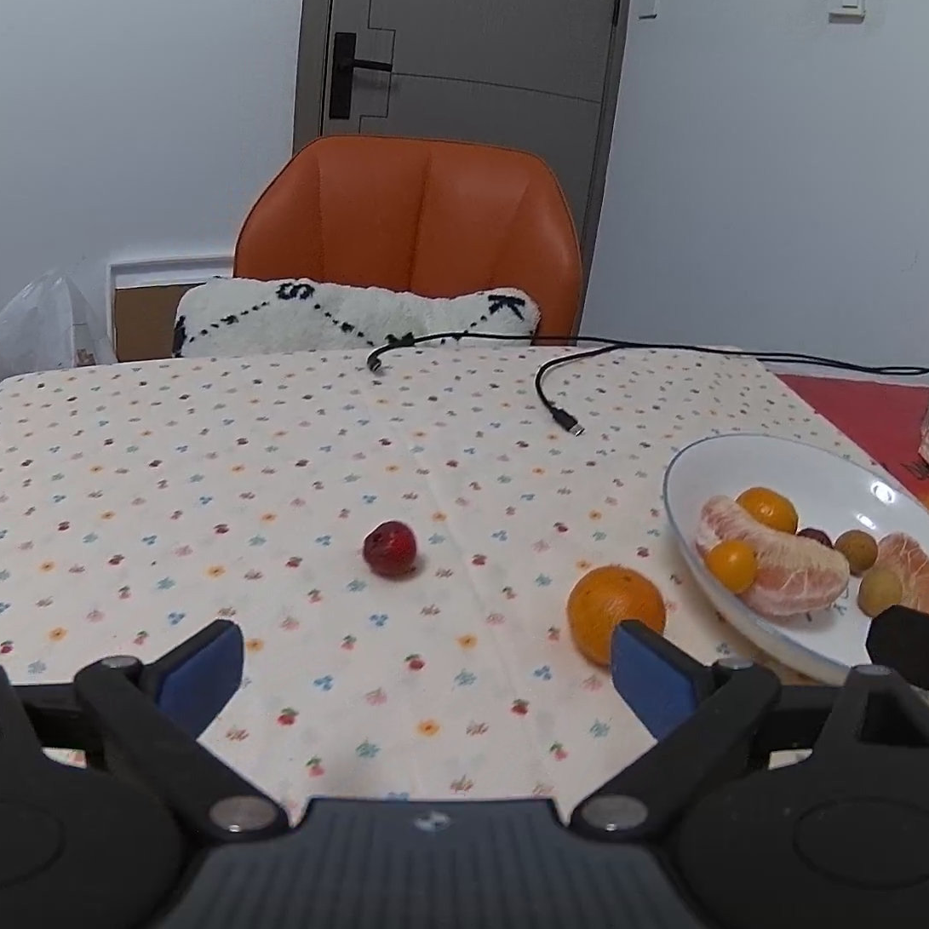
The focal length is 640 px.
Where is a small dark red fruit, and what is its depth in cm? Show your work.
Position in the image: (392, 548)
Opposite edges: (389, 521), (389, 576)
Span in pixels = 576 − 521 = 55 px
Physical span ≈ 2.5 cm
Depth = focal length × physical span ÷ span in pixels = 640 × 2.5 ÷ 55 = 29.1 cm
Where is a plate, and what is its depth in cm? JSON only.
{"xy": [831, 490], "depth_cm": 34.8}
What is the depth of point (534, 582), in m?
0.296
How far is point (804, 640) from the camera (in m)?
0.264
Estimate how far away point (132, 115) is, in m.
1.277
